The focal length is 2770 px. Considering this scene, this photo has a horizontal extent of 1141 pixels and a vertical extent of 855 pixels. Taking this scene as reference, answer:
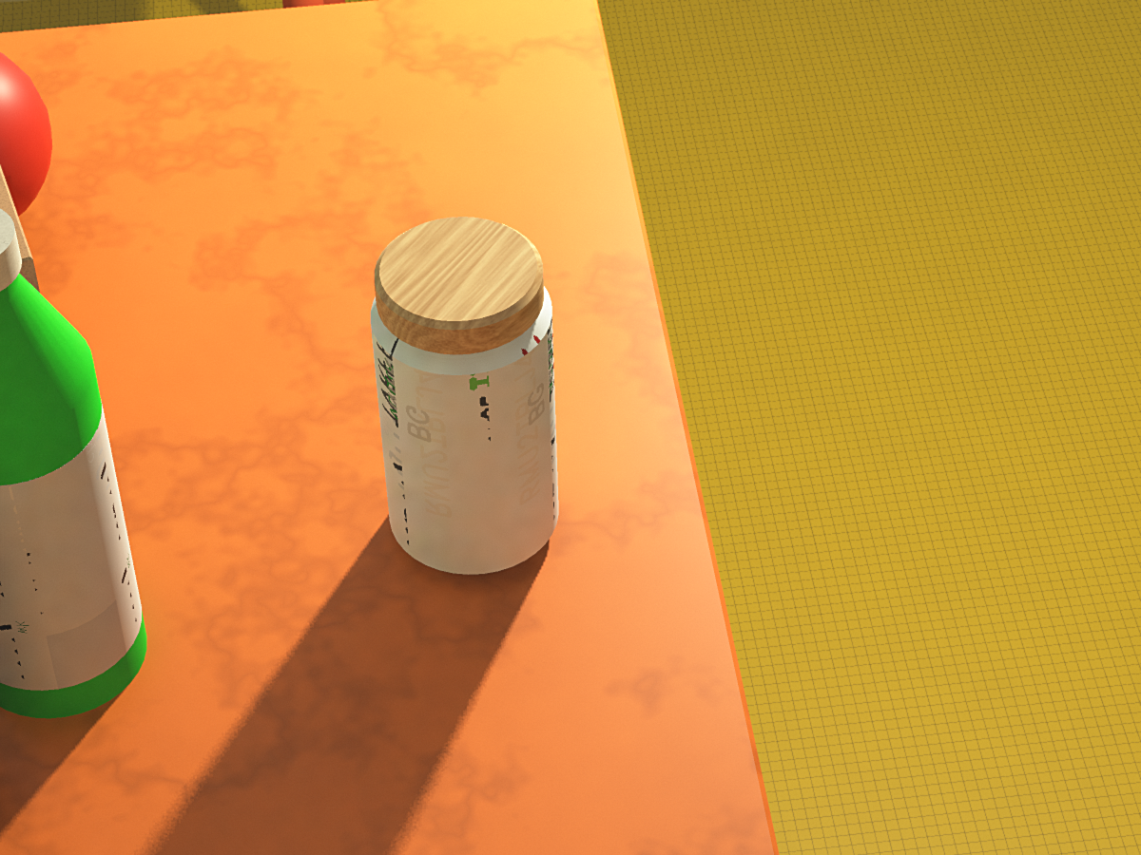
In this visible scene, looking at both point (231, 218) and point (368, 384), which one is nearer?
point (368, 384)

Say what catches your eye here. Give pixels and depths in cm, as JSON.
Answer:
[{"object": "jar", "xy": [466, 394], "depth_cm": 91.5}]

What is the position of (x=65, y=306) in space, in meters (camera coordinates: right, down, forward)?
(-0.199, -0.048, 1.091)

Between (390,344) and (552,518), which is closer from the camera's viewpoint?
(390,344)

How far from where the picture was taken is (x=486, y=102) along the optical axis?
117.8 centimetres

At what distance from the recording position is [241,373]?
106.1 centimetres

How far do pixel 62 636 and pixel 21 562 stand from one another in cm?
3.9

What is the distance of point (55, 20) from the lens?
2.567m

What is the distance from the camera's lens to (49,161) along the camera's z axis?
1112 mm

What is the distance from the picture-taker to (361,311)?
42.72 inches

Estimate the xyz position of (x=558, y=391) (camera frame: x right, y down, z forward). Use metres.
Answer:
(-0.005, -0.014, 1.050)

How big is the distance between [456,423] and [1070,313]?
1.406 metres

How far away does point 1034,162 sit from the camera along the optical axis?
2392 millimetres

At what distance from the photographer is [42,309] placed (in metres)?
0.852

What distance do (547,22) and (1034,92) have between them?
1320mm

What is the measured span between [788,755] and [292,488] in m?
0.976

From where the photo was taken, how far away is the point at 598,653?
0.958 m

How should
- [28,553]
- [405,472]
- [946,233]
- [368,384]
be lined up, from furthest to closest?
[946,233] > [368,384] > [405,472] > [28,553]
